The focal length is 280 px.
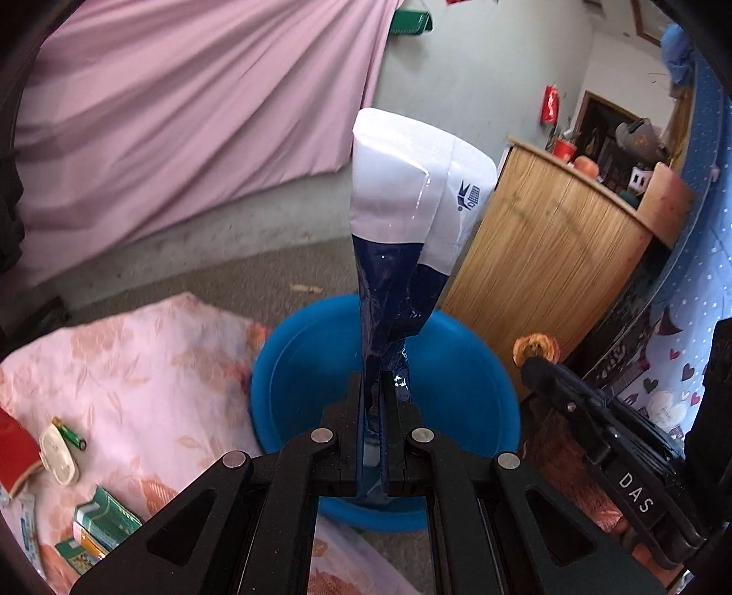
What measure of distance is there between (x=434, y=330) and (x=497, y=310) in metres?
0.452

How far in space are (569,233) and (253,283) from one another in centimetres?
103.5

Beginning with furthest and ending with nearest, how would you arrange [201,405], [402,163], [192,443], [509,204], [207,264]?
[207,264] → [509,204] → [201,405] → [192,443] → [402,163]

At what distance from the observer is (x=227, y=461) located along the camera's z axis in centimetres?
6.7

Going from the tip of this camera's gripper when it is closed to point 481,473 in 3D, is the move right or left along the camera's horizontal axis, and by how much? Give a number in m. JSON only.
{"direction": "right", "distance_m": 0.033}

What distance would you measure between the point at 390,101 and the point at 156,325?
1.273 meters

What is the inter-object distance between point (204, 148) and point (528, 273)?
0.994 meters

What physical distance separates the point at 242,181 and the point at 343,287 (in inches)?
22.22

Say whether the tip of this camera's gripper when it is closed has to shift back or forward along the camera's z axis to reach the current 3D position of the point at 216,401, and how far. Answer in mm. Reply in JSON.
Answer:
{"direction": "forward", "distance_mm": 51}

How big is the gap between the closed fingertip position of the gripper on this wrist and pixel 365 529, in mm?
133

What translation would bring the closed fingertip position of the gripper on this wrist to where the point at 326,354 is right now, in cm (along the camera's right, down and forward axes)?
(-5.3, 2.5, 22.9)

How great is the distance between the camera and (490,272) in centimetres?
70.3

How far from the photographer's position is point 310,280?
110.1 cm

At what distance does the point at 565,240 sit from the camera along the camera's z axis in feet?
1.694

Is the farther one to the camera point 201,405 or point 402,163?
point 201,405

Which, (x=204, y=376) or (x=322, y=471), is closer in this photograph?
(x=322, y=471)

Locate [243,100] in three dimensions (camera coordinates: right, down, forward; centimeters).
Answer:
(-38.5, -64.7, 63.4)

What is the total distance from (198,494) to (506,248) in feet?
2.441

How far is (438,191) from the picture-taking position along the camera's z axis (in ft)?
0.220

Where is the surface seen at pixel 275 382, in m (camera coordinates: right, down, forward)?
(-0.091, 0.073, 0.260)

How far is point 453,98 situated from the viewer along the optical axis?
1.167m

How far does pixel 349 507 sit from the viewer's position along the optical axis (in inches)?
6.77

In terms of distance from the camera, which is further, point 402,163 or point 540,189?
point 540,189

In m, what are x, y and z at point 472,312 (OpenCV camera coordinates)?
(0.308, 0.013, 0.784)

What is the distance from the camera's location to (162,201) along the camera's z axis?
0.665 meters

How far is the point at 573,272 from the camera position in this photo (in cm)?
52.1

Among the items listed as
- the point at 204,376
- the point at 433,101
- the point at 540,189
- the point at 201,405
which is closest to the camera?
the point at 201,405
